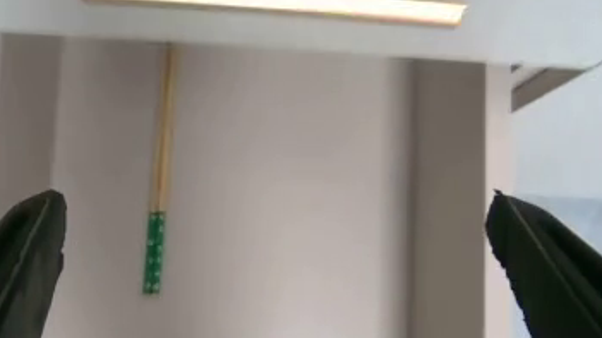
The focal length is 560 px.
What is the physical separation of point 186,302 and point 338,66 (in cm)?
25.9

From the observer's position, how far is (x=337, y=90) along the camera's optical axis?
535mm

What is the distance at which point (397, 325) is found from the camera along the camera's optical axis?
0.508m

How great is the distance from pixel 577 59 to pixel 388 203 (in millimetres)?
232

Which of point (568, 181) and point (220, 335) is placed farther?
point (568, 181)

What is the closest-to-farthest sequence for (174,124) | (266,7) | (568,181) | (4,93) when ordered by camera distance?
1. (266,7)
2. (4,93)
3. (174,124)
4. (568,181)

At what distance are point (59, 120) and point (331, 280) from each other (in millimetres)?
280

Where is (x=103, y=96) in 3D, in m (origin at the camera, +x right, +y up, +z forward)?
(-0.179, 0.065, 0.497)

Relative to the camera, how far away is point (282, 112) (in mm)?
527

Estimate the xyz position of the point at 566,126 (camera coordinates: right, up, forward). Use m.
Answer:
(0.209, 0.033, 0.475)

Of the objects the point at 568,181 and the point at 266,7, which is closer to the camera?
the point at 266,7

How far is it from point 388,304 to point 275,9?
13.67 inches

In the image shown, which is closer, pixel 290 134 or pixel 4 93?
pixel 4 93

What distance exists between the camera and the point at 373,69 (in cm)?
54.2

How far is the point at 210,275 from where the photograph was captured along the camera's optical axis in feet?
1.631

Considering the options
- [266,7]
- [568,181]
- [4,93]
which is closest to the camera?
[266,7]

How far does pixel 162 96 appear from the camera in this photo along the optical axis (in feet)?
1.680

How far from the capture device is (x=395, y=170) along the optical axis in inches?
20.90

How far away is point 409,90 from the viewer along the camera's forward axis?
531mm

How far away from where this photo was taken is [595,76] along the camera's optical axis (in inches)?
13.98

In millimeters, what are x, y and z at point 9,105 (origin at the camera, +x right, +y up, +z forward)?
(-206, 45, 380)

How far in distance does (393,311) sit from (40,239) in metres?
0.441

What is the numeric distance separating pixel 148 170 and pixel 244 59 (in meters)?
0.136
